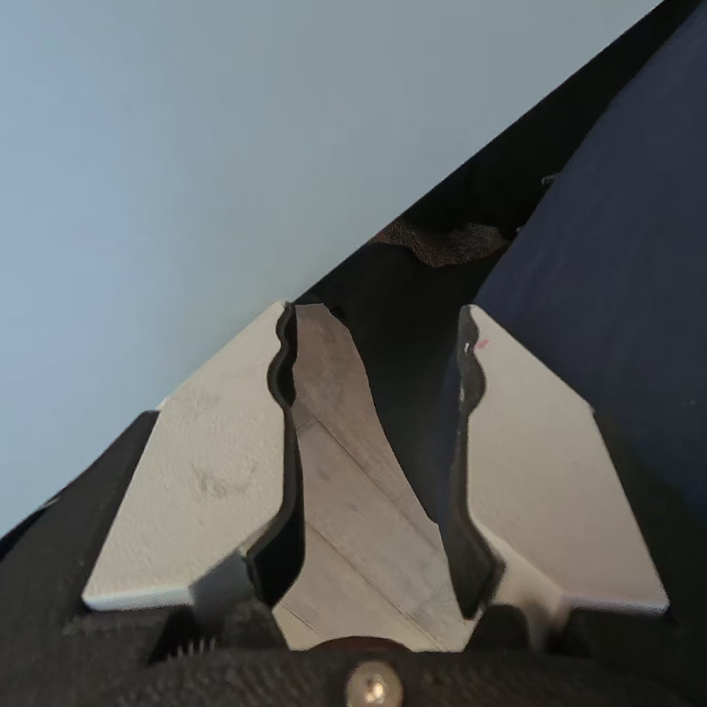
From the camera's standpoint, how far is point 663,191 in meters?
0.139

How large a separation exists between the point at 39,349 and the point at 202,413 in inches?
3.37

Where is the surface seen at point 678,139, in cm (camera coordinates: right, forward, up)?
(9.9, 14.1, 6.4)

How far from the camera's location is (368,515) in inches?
43.54

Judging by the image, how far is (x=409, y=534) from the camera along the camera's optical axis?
3.780 ft

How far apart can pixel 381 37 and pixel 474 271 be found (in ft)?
0.467

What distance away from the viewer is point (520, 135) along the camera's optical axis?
299 mm

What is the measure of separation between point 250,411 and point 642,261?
11.8 cm

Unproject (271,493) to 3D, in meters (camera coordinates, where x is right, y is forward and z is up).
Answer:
(-0.012, 0.077, -0.022)

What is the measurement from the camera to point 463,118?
0.170m

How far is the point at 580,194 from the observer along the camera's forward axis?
0.162m

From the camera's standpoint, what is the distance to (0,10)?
0.421 feet

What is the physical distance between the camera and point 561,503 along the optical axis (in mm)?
73

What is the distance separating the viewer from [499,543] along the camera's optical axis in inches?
2.66

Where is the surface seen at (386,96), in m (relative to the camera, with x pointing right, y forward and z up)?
(0.012, 0.161, 0.084)
